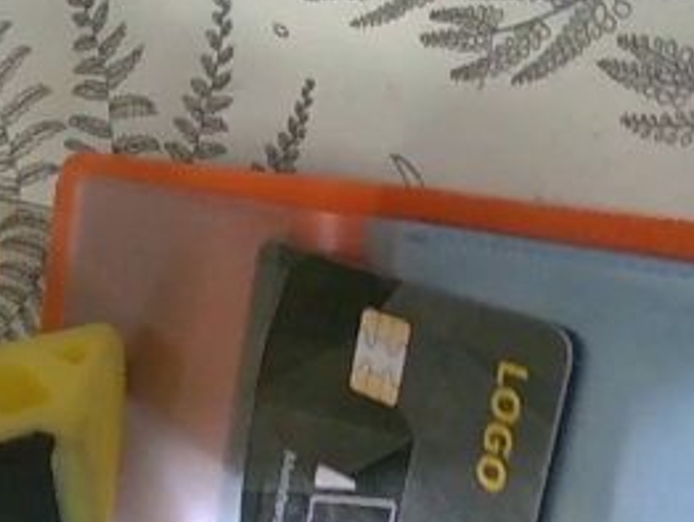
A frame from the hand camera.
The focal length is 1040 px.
Can you tell how far the spot at pixel <96, 486> is from the camera? Measure in centimetres. Round it. ~15 centimeters
Can you tell how far the spot at pixel <650, 374> is from the camera? Measure in centimetres. Round it. ~12 centimeters
Can you tell how far the spot at pixel <427, 35> is from the camera? Measure in centimetres. Round it. ~15 centimeters
